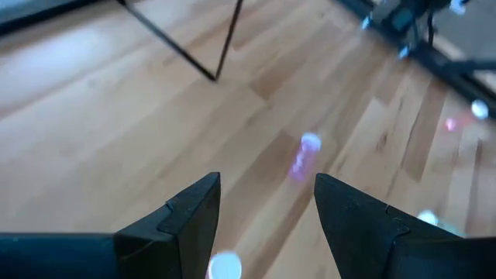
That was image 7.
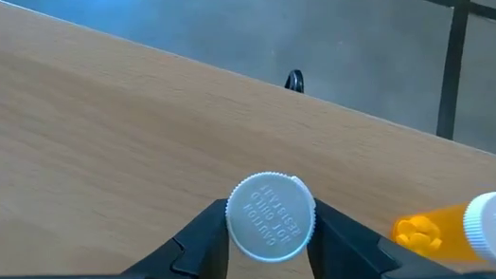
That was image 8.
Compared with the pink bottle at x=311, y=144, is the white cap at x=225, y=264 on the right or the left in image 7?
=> left
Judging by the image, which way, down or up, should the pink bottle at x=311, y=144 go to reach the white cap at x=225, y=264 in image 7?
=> down
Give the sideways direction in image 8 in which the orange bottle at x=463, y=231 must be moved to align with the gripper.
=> left
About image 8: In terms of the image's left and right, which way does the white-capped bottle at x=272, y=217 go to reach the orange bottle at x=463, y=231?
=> right
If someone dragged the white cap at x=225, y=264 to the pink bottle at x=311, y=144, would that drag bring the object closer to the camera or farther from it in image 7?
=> farther
